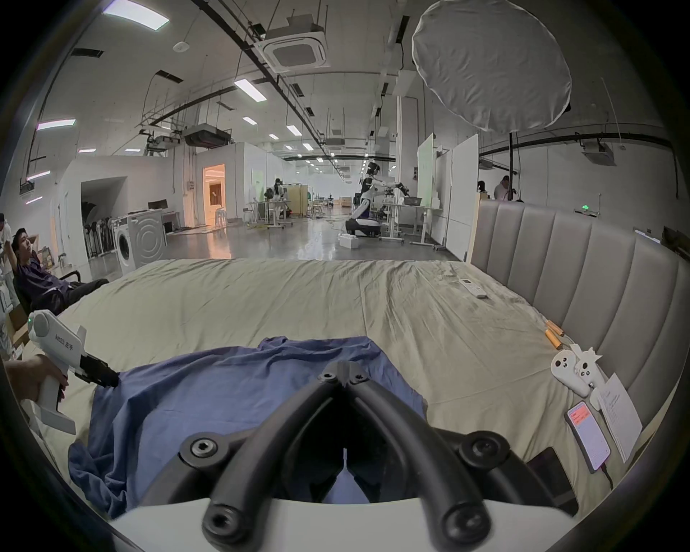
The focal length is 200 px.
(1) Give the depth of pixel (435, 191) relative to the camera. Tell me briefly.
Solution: Approximately 3.270 meters.
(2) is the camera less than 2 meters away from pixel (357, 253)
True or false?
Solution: false
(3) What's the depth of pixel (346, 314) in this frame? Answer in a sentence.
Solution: I'd say 0.518 meters.
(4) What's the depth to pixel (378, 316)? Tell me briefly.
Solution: Approximately 0.510 meters.
